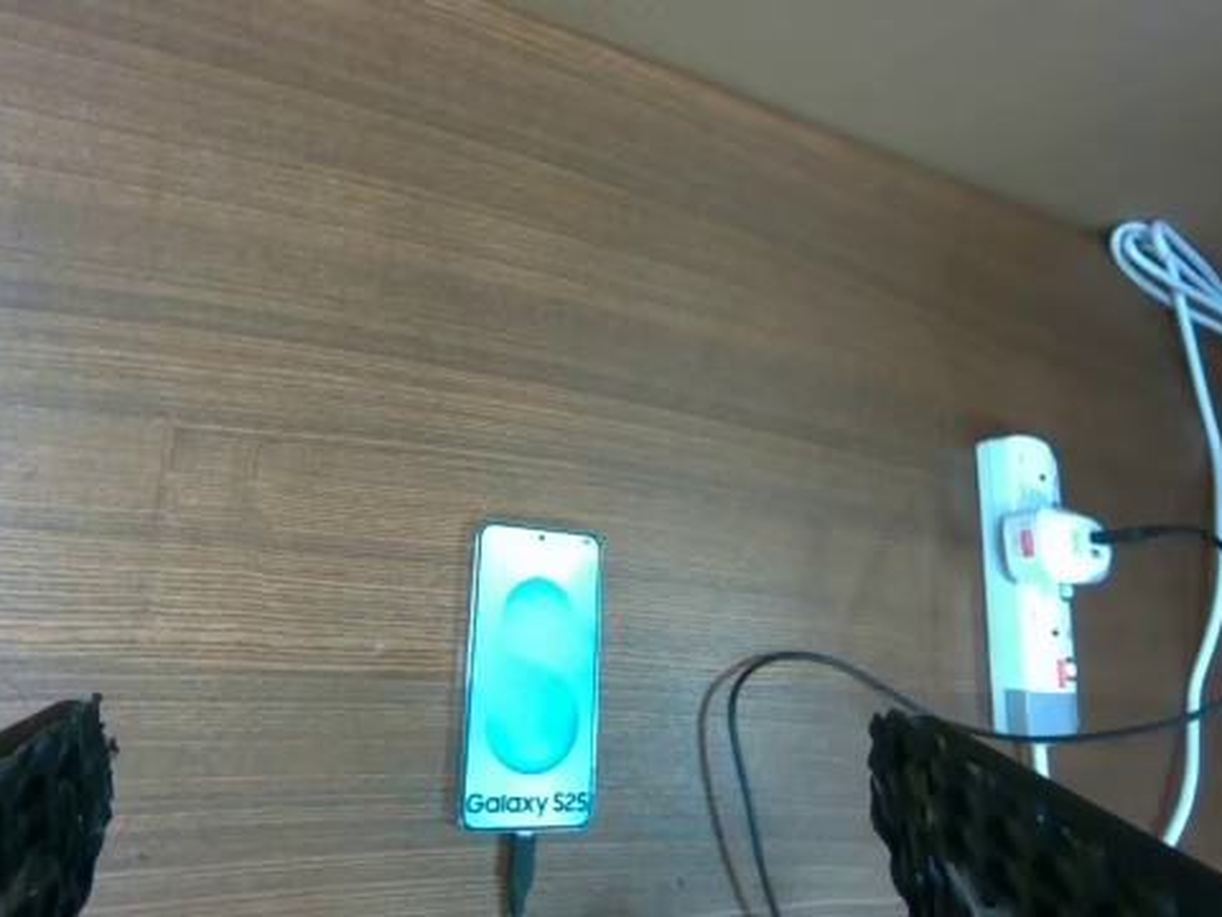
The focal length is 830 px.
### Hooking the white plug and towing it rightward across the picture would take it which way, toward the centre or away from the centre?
away from the centre

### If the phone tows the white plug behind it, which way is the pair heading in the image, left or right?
left

